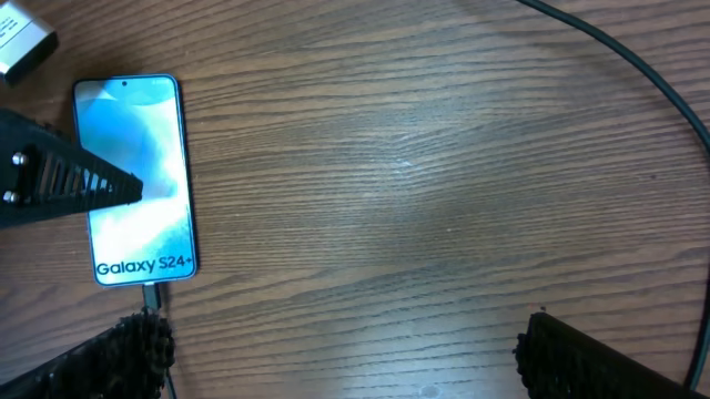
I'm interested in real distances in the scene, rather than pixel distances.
[request] how far is it the spot at <357, 245> to the spot at <456, 153>
A rough figure will do. Spell it out.
[reply] nine centimetres
[request] What is the distance between the spot at <275, 282> and the spot at <566, 302>, measured point to point? A rough figure will do. Spell it out.
[reply] twenty centimetres
[request] From where this photo was taken, how far away is the spot at <525, 161>? A rough figure will do. Spell it out.
[reply] twenty-four centimetres
